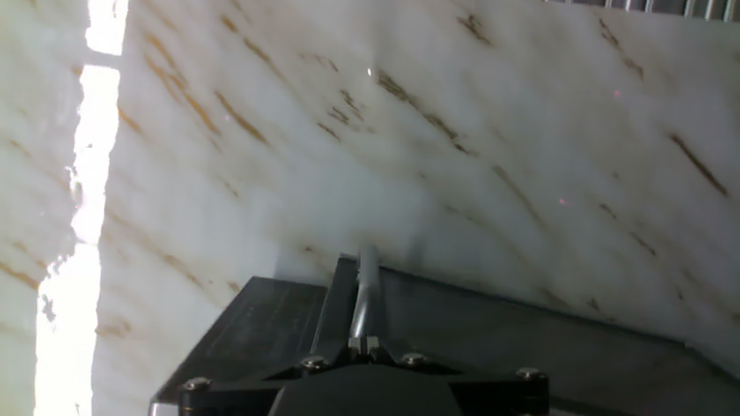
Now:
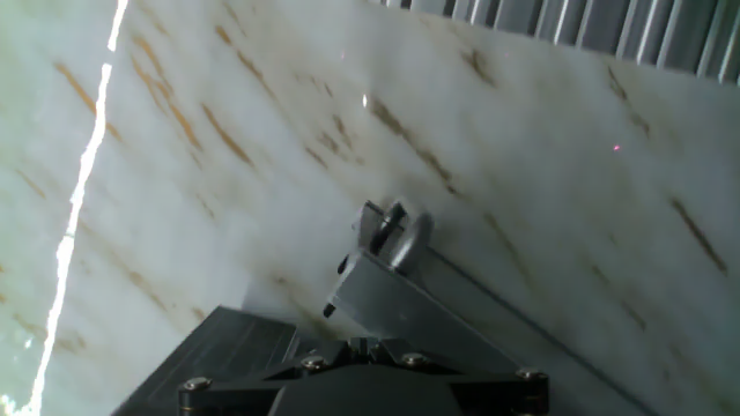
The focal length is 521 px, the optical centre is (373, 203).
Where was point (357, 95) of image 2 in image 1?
[362, 68]
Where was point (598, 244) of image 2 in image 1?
[603, 186]
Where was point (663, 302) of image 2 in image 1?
[669, 235]
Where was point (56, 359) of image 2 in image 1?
[105, 345]
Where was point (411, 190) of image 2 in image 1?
[420, 152]
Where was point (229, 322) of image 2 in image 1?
[263, 293]
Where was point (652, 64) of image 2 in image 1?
[641, 9]
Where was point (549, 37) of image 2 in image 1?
out of view
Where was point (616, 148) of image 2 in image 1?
[614, 95]
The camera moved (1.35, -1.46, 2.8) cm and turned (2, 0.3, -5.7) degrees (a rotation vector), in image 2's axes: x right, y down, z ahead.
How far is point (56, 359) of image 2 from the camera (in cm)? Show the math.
Same point in image 1: (105, 345)
Lens distortion: small
Without the rotation = (105, 345) rotated by (-2, -0.3, 5.7) degrees = (85, 337)
Disparity in x = 85 - 56 = 29 px
Pixels from centre = 85 - 373 = -288 px
Depth = (focal length * move right - pixels from centre * move ahead) / disparity = (521 * 1.35 - (-288) * 2.8) / 29 = (703.35 - (-806.4)) / 29 = 1509.75 / 29 = 52.1 cm
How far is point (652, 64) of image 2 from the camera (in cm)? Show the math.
Same point in image 1: (641, 9)
Lens distortion: small
Without the rotation = (641, 9) rotated by (-2, -0.3, 5.7) degrees = (651, 57)
Disparity in y = 57 - 64 = -7 px, too small to triangulate
Depth by eye: about 49.1 cm
